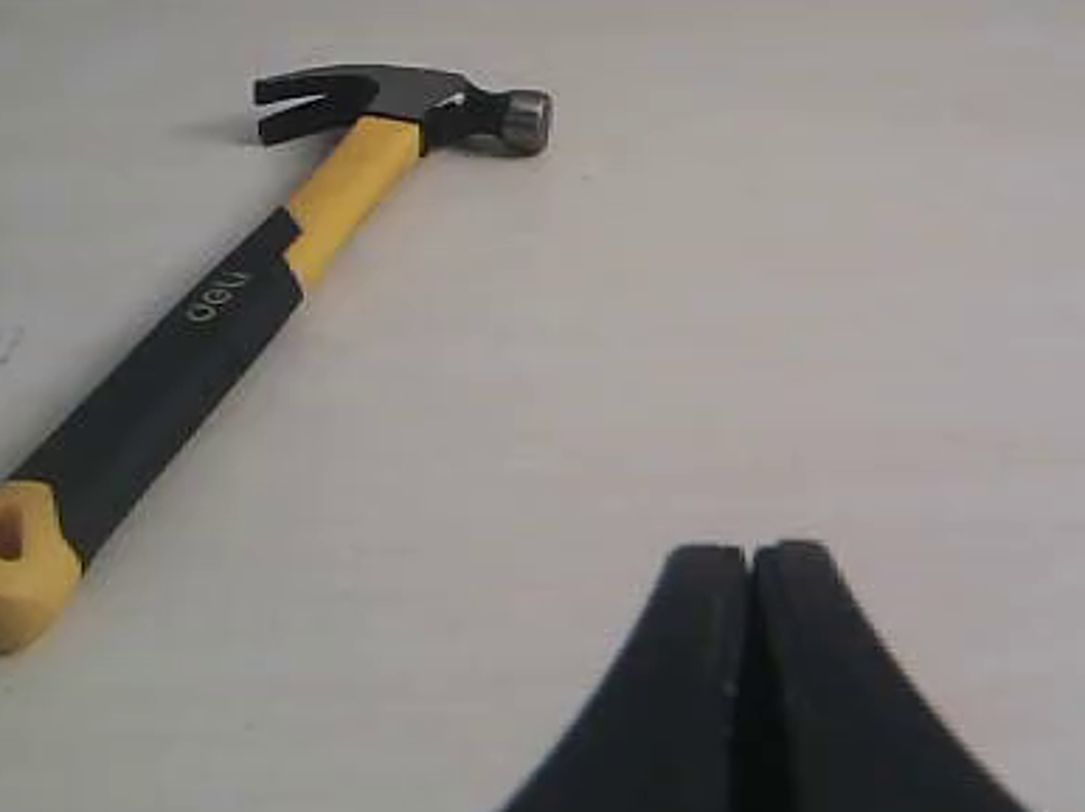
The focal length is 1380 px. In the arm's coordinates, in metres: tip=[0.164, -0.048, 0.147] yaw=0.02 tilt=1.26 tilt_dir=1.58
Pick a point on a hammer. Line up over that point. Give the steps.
Hammer: at (209, 346)
Spot straight below the gripper: below the image
Error right in the image ≈ -0.139 m
Error up in the image ≈ 0.221 m
Image right, in the arm's axes = (cos(yaw), sin(yaw)) = (cos(0.02), sin(0.02)) = (1.000, 0.020)
Image up, in the arm's axes = (-sin(yaw), cos(yaw)) = (-0.020, 1.000)
Move = error right × image right + error up × image up = -0.139 × (1.000, 0.020) + 0.221 × (-0.020, 1.000) = (-0.143, 0.218) m
Goal = tip + move = (0.164, -0.048) + (-0.143, 0.218) = (0.021, 0.170) m
Distance to move = √((-0.143)² + 0.218²) = 0.261 m
Lined up already (within 0.02 m)? 0.261 ≥ 0.02, so no
